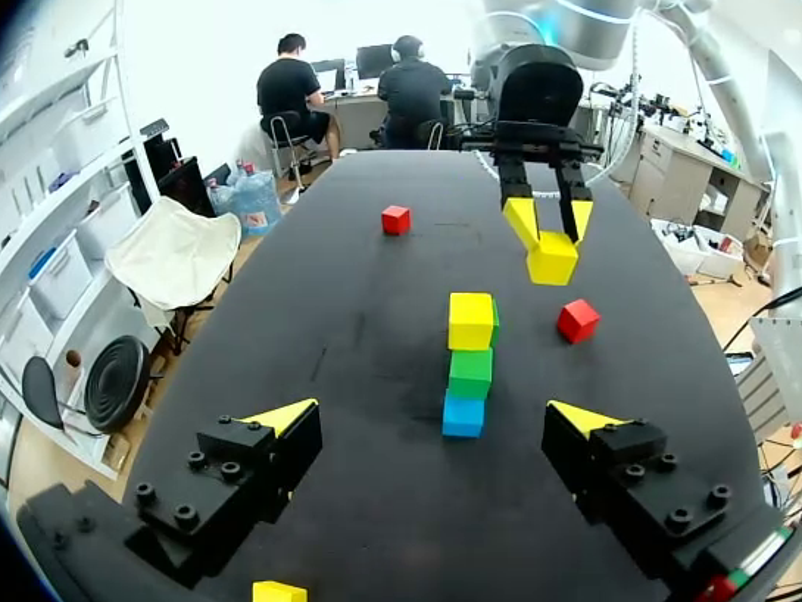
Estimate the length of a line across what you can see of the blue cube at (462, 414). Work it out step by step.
Real size: about 3.0 cm
Endpoints: (443, 413), (483, 416)
Apparent size = sqrt((483 - 443)^2 + (416 - 413)^2) = 40 px
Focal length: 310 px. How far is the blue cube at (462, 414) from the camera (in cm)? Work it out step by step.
Distance from the camera = focal length * real size / apparent size = 310 * 3.0 / 40 = 23.2 cm
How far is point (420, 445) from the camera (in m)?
0.230
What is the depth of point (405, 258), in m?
0.408
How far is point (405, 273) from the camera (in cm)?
38.5
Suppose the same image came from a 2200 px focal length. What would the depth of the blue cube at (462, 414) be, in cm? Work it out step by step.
Distance from the camera = focal length * real size / apparent size = 2200 * 3.0 / 40 = 165.0 cm
